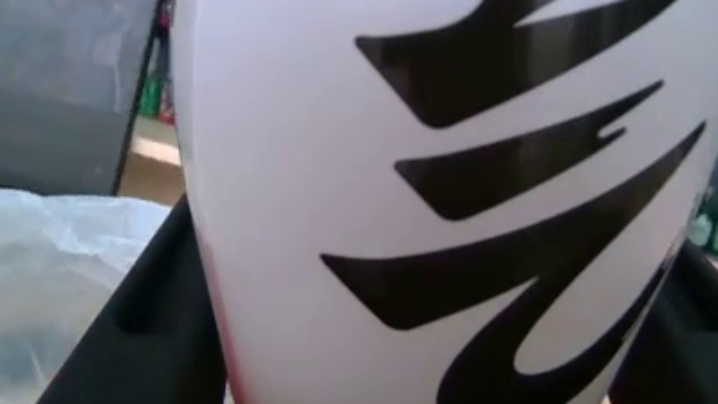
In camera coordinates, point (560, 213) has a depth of 6 cm.
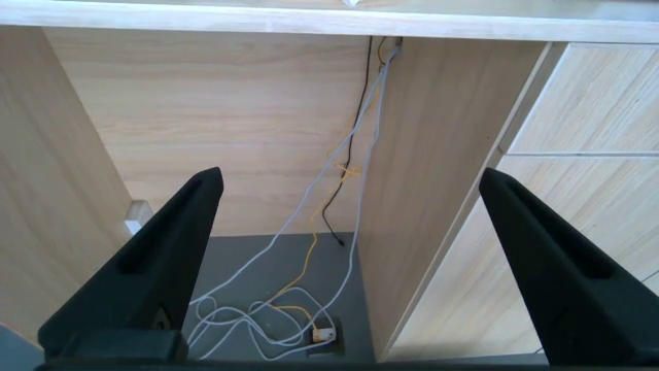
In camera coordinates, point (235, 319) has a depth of 103 cm.
